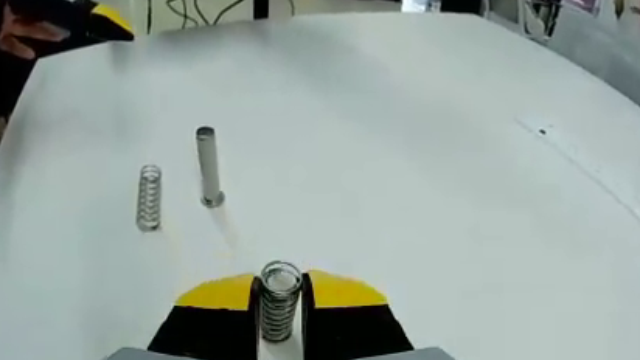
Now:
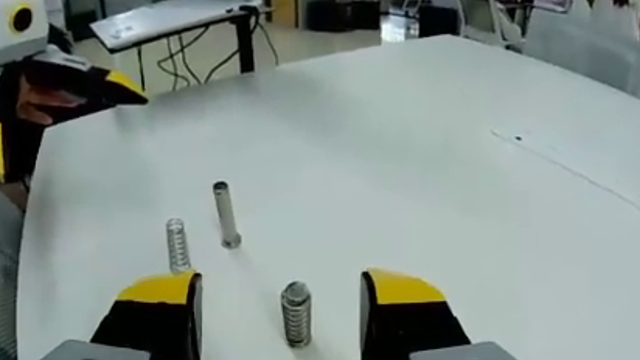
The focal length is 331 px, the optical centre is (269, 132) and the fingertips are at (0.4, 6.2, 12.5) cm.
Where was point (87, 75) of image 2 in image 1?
[74, 6]
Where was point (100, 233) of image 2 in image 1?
[68, 174]
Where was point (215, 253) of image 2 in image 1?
[191, 211]
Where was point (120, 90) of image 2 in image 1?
[107, 25]
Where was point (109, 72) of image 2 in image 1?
[97, 4]
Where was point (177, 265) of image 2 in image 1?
[145, 220]
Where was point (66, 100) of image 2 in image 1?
[50, 32]
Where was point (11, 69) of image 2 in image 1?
out of view
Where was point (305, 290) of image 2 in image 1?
[293, 281]
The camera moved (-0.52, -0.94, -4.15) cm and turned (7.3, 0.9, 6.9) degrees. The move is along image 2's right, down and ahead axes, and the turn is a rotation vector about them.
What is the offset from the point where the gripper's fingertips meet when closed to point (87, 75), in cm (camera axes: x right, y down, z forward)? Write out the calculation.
Same point in image 1: (74, 6)
Lens distortion: too large to triangulate
Depth by eye ~ 27.5 cm
Right of the camera ~ -17.1 cm
Down from the camera ~ -5.4 cm
From the fingertips = (right, down, depth) - fingertips = (-17.1, -5.4, 27.5) - (0.4, 6.2, 12.5) = (-17.5, -11.6, 15.0) cm
Would the fingertips close on that exact spot? no
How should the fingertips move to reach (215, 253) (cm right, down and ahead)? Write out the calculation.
Same point in image 1: (191, 211)
Lens distortion: small
Without the rotation = (191, 211) rotated by (-7.3, -0.9, -6.9) degrees = (195, 267)
Shift in x = 195 - 215 = -20 px
Pixels from centre = 195 - 269 = -74 px
Depth = (focal length * move right - pixels from centre * move ahead) / shift = (331 * (-0.52) - (-74) * (-4.15)) / (-20) = (-172.12 - 307.1) / (-20) = -479.22 / (-20) = 24.0 cm
Right of the camera ~ -4.2 cm
Down from the camera ~ 9.3 cm
From the fingertips = (right, down, depth) - fingertips = (-4.2, 9.3, 24.0) - (0.4, 6.2, 12.5) = (-4.6, 3.1, 11.5) cm
Would the fingertips close on that exact spot? no
